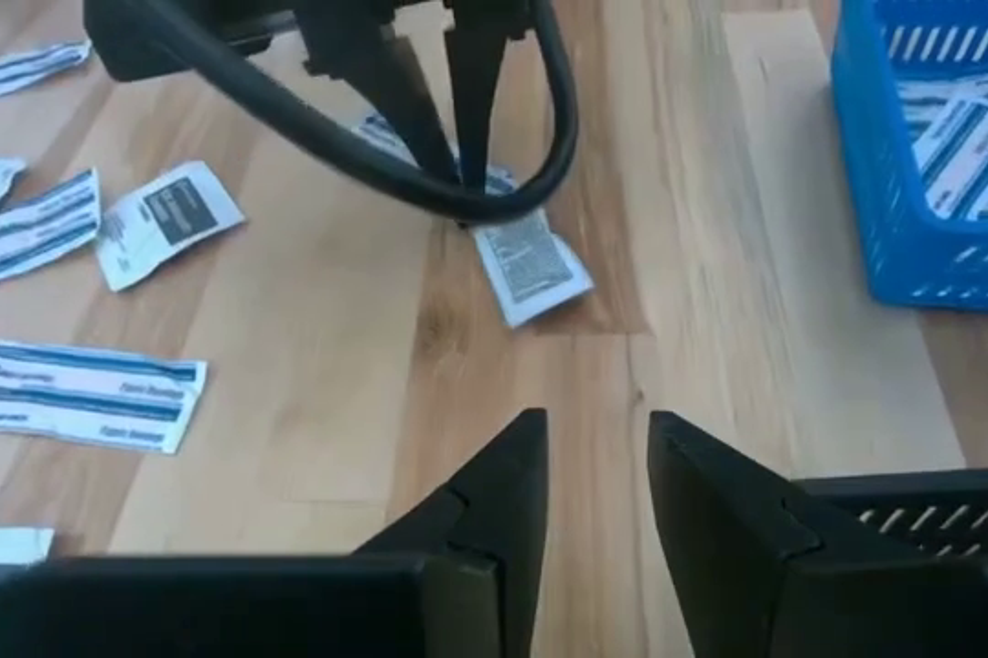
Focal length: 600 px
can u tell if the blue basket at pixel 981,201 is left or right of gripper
right
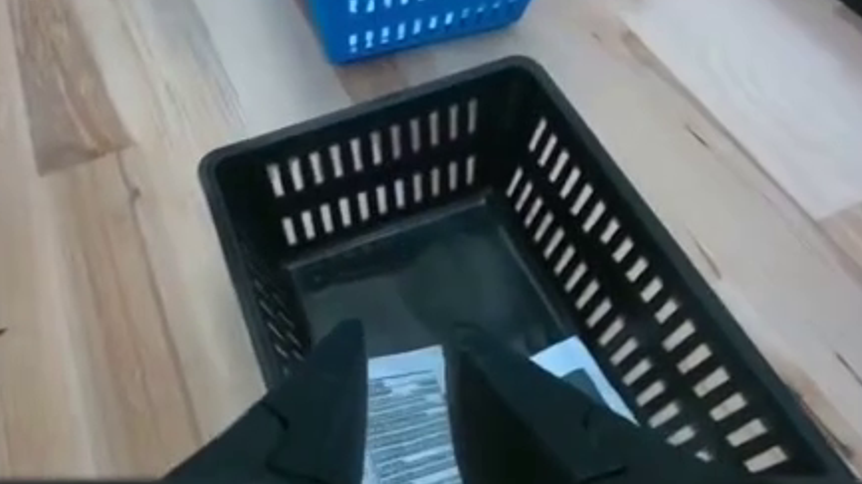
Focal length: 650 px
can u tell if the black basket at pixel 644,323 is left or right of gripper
right
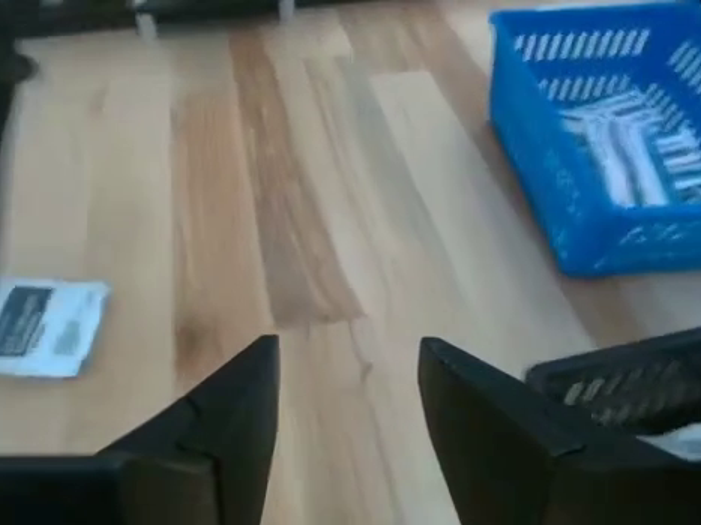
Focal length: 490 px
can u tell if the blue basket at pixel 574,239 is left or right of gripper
right
